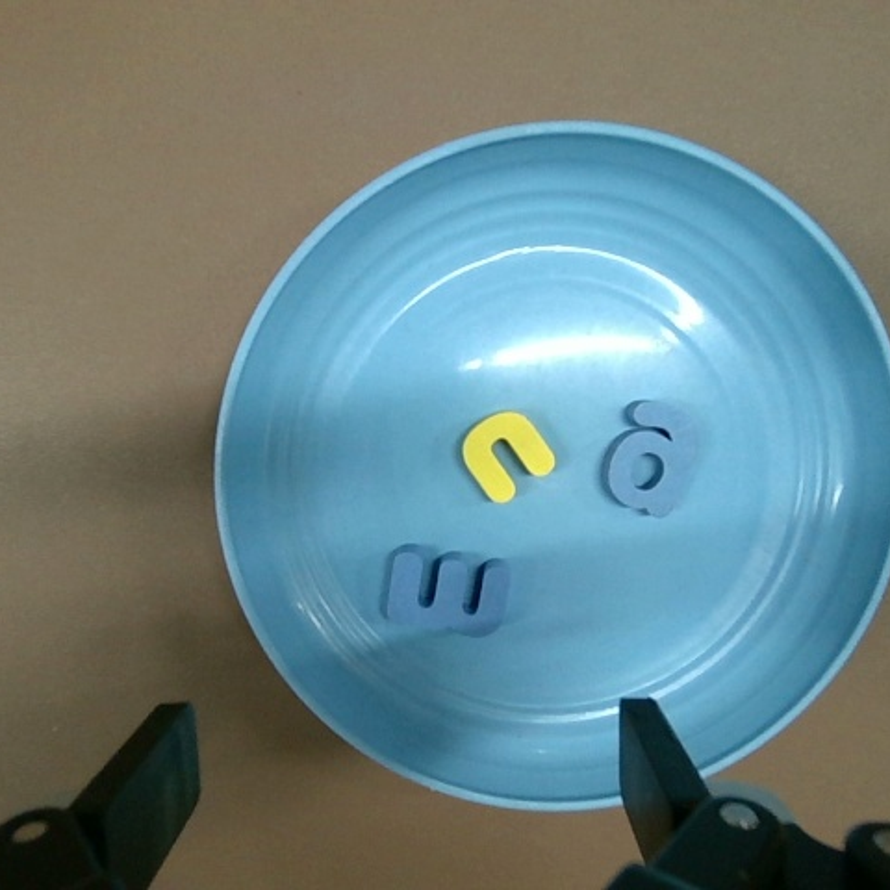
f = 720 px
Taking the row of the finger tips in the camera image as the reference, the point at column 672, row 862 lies below it.
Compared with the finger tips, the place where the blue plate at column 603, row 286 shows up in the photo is higher.
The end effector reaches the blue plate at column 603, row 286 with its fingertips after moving 5.6 cm to the right, 10.2 cm up and 6.3 cm forward.
